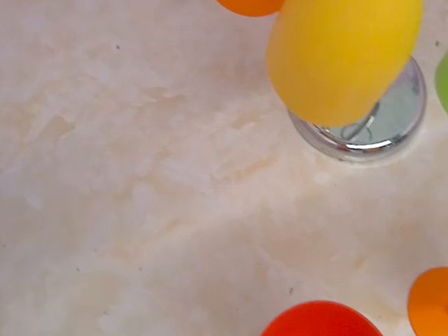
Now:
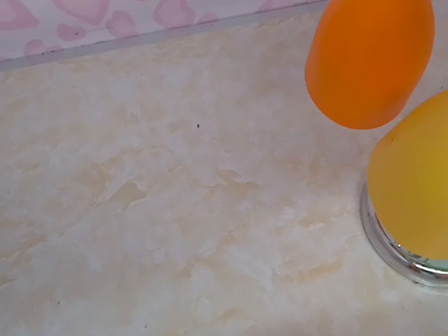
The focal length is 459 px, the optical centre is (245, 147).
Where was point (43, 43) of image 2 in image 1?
out of view
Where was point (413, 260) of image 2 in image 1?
[341, 140]
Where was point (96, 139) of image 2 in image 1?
[13, 78]
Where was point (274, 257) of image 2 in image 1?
[211, 163]
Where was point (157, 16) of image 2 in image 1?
out of view
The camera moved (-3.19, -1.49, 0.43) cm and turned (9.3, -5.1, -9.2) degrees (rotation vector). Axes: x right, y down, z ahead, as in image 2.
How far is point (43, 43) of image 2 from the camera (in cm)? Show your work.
Same point in image 1: out of view, so can't triangulate
Estimated depth ≈ 65.4 cm
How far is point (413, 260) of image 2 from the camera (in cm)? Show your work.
Same point in image 1: (341, 140)
Lens distortion: small, but non-square pixels can throw off triangulation
Estimated depth ≈ 44.0 cm
